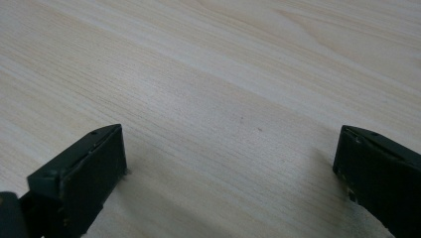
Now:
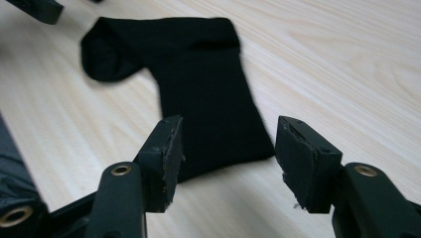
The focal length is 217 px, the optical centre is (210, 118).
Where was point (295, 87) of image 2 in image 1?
[79, 18]
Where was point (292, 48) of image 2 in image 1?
out of view
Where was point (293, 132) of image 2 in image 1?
on the gripper
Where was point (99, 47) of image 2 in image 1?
out of view
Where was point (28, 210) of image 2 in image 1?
on the gripper
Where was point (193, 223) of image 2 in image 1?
out of view
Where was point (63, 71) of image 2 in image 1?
out of view
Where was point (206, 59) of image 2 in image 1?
out of view
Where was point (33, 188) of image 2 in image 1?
out of view
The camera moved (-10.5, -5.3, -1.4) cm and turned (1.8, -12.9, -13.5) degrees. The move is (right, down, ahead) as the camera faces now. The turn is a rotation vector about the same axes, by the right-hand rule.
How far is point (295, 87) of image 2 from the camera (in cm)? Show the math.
In image 1: (79, 18)
Lens distortion: small
Without the rotation = (79, 18) rotated by (-1.8, 12.9, 13.5) degrees = (162, 15)
Parallax in x = 162 - 295 = -133 px
Pixels from centre = 162 - 210 = -48 px
Depth = (focal length * move right - pixels from centre * move ahead) / parallax = (217 * (-10.5) - (-48) * (-1.4)) / (-133) = (-2278.5 - 67.2) / (-133) = -2345.7 / (-133) = 17.6 cm
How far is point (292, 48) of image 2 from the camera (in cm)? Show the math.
In image 1: out of view, so can't triangulate
Estimated depth ≈ 19.7 cm
